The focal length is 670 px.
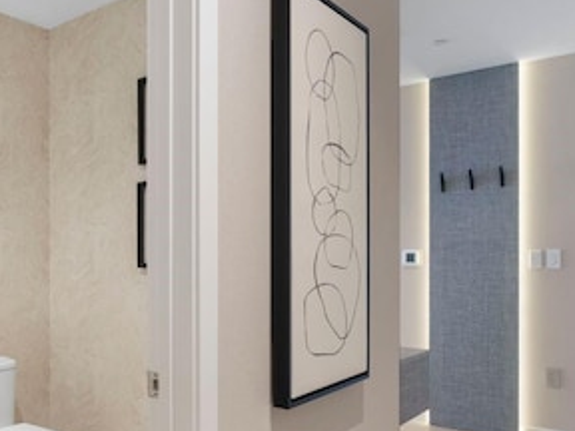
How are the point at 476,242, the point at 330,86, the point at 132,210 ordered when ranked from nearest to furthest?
the point at 330,86
the point at 132,210
the point at 476,242

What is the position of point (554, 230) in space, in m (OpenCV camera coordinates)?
(1.61, 0.11, 4.42)

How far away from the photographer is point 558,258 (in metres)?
4.40

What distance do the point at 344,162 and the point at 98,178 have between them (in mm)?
1595

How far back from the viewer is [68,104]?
330cm

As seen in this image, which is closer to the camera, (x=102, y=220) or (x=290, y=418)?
(x=290, y=418)

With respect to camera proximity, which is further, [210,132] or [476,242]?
[476,242]

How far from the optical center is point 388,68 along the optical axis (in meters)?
2.38

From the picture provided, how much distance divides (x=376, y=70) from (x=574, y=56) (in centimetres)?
259

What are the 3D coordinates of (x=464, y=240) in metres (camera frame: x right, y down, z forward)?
(1.16, 0.18, 4.72)

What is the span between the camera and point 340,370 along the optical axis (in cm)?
191

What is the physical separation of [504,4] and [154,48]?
99.2 inches

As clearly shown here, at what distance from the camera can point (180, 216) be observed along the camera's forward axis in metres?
1.47

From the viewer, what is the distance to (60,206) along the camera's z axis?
3.31m

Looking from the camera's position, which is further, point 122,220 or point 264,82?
point 122,220

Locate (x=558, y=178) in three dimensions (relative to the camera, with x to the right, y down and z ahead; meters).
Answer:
(1.62, -0.21, 4.42)

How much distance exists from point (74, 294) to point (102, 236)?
1.18ft

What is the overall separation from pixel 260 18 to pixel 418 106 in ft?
11.6

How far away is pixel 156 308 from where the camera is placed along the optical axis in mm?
1484

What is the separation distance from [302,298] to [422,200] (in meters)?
3.42

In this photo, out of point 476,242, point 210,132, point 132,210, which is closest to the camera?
point 210,132

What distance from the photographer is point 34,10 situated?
125 inches

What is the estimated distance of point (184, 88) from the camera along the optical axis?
1484mm
